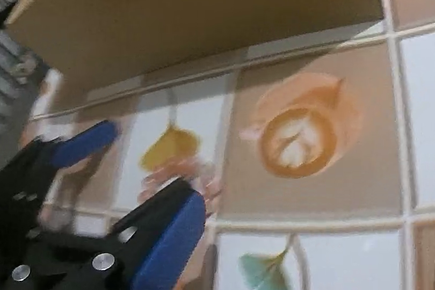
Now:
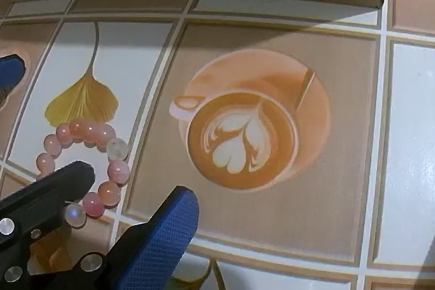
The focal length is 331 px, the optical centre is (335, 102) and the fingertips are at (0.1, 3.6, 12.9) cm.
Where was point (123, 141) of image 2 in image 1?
[209, 165]
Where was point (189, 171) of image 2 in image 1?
[262, 174]
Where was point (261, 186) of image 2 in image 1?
[319, 170]
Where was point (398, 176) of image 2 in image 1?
[423, 137]
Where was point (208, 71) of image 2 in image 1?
[265, 100]
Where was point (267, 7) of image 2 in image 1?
[298, 42]
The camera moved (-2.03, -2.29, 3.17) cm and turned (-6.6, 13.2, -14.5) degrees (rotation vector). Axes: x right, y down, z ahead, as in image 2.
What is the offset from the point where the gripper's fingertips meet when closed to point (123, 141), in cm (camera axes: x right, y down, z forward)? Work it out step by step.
Match in image 1: (209, 165)
Lens distortion: large, but it has little effect on this depth
With the camera's turn undone = (209, 165) rotated by (6.6, -13.2, 14.5) degrees = (105, 84)
Shift in y = 84 - 141 = -57 px
Pixels from centre = 84 - 102 = -18 px
Depth = (focal length * move down - pixels from centre * move ahead) / shift = (331 * (-2.29) - (-18) * 3.17) / (-57) = (-757.99 - (-57.06)) / (-57) = -700.93 / (-57) = 12.3 cm
Right of the camera ~ -9.3 cm
Down from the camera ~ 1.7 cm
From the fingertips = (right, down, depth) - fingertips = (-9.3, 1.7, 12.3) - (0.1, 3.6, 12.9) = (-9.4, -1.9, -0.6) cm
Is that point where the fingertips would close? no
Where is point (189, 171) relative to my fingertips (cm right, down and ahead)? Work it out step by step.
Match in image 1: (262, 174)
Lens distortion: large, but it has little effect on this depth
With the camera's turn undone = (262, 174) rotated by (6.6, -13.2, 14.5) degrees = (166, 108)
Shift in y = 108 - 171 = -63 px
Pixels from centre = 108 - 102 = 6 px
Depth = (focal length * move down - pixels from centre * move ahead) / shift = (331 * (-2.29) - 6 * 3.17) / (-63) = (-757.99 - 19.02) / (-63) = -777.01 / (-63) = 12.3 cm
Right of the camera ~ -6.0 cm
Down from the camera ~ 2.8 cm
From the fingertips = (right, down, depth) - fingertips = (-6.0, 2.8, 12.3) - (0.1, 3.6, 12.9) = (-6.1, -0.8, -0.6) cm
Is that point where the fingertips would close? no
